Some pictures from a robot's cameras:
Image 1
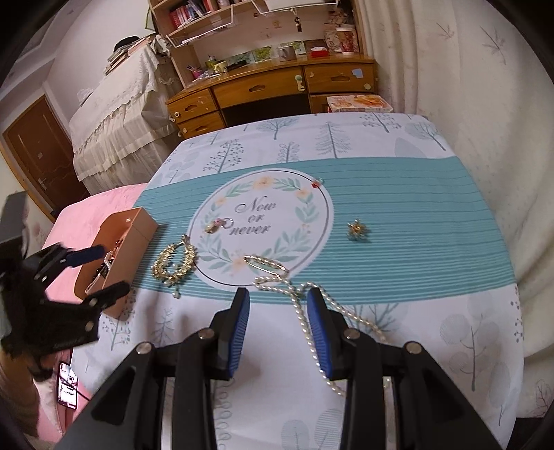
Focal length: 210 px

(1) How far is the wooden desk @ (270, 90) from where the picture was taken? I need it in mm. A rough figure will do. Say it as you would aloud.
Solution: Eight hundred seventy-eight millimetres
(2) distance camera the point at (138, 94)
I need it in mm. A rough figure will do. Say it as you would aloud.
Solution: Nine hundred five millimetres
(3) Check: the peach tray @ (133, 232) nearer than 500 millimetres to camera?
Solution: Yes
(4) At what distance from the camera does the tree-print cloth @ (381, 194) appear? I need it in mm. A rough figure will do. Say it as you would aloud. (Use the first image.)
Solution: Two hundred fifty millimetres
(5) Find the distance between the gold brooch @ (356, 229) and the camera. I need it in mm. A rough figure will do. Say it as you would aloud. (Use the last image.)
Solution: Two hundred fifteen millimetres
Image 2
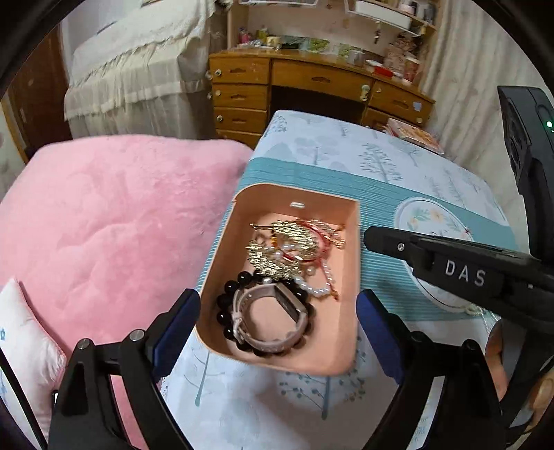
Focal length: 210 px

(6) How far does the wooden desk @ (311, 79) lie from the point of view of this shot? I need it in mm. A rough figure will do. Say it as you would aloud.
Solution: Eight hundred twenty-four millimetres
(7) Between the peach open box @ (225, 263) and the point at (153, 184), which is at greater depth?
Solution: The point at (153, 184)
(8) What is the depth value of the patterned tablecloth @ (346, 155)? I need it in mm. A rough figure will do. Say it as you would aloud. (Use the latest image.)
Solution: Three hundred sixty millimetres
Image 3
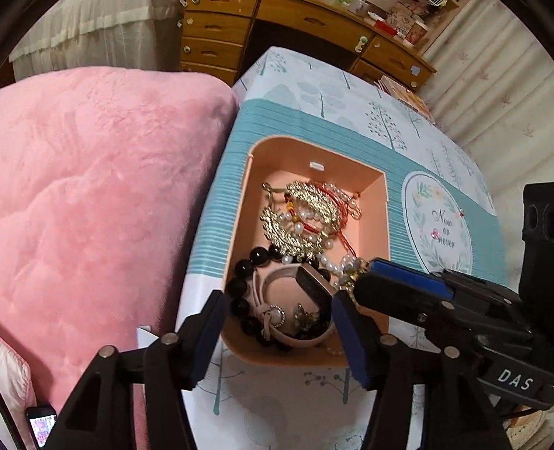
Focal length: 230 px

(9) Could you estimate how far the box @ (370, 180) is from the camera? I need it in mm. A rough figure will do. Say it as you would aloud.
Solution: Two hundred twenty millimetres
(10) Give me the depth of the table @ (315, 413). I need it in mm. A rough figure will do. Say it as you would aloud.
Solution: One hundred forty-nine millimetres
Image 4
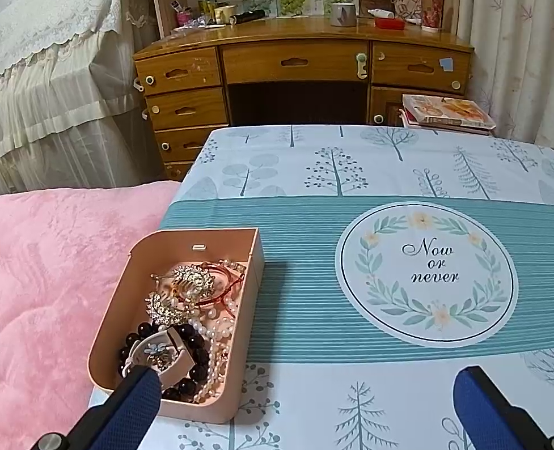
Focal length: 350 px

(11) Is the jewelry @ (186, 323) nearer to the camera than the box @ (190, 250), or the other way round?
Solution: The jewelry
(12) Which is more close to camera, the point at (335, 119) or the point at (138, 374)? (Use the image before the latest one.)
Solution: The point at (138, 374)
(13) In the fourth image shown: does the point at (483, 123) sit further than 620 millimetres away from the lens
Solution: Yes
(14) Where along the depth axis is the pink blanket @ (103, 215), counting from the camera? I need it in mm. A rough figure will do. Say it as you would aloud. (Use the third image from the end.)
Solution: Four hundred eleven millimetres
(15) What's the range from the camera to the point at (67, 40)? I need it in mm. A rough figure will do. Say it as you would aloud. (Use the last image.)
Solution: One thousand eighty-four millimetres
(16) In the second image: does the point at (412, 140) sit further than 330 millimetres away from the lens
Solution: Yes
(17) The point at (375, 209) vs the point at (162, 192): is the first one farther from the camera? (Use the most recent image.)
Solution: No
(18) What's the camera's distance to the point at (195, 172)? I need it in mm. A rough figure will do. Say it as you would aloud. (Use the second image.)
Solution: Four hundred ninety-five millimetres
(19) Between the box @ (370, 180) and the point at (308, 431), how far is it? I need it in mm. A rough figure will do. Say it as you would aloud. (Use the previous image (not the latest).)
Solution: Two hundred fifty-five millimetres
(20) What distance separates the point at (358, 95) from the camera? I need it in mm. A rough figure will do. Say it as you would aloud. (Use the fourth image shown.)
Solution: One thousand one hundred sixty-three millimetres
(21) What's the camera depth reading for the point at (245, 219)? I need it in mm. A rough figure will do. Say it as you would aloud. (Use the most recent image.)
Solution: Four hundred thirty millimetres
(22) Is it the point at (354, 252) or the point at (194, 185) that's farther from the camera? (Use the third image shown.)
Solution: The point at (194, 185)
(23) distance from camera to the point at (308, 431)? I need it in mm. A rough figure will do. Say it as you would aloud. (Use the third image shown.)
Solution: One hundred thirty-nine millimetres
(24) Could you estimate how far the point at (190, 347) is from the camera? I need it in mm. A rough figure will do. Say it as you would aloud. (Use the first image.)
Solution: Sixty-eight millimetres
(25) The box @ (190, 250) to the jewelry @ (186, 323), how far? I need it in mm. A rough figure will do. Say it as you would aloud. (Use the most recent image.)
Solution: Ninety millimetres
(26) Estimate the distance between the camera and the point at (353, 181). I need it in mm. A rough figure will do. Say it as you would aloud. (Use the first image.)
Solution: Two hundred seventy-five millimetres
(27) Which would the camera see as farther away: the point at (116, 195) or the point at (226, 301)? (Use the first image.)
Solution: The point at (116, 195)
